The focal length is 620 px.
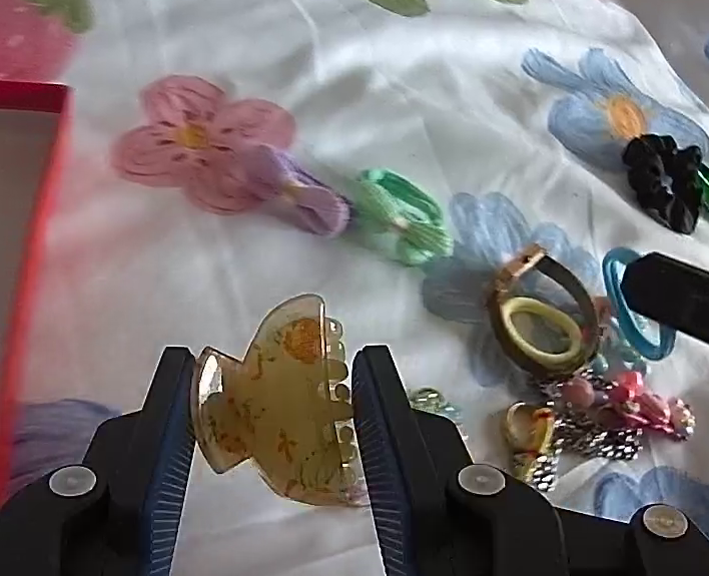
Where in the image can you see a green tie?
(403, 214)

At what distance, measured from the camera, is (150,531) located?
7.5cm

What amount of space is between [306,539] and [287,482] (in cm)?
7.4

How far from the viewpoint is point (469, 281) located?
0.918ft

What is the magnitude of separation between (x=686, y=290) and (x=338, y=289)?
0.162 m

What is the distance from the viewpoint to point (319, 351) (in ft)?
0.428

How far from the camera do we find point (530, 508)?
79 mm

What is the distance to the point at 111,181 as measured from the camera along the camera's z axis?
0.813ft

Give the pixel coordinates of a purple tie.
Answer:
(304,199)

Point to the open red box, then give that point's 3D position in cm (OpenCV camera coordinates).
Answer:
[18,289], at (-12.0, 0.3, 20.4)

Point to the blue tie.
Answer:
(633, 315)

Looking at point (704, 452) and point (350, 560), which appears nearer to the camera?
point (350, 560)

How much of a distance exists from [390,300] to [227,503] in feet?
0.354

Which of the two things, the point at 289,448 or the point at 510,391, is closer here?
the point at 289,448

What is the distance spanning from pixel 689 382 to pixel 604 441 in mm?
79

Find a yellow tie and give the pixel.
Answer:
(543, 320)

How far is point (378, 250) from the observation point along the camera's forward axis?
0.890ft

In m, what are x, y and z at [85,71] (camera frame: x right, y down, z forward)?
(-0.129, -0.103, 0.271)

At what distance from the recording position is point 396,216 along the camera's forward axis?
26.6 cm

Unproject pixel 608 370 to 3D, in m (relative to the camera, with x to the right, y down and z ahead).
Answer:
(0.120, 0.041, 0.279)

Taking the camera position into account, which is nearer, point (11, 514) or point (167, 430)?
point (11, 514)

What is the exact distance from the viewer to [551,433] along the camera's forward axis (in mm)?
249
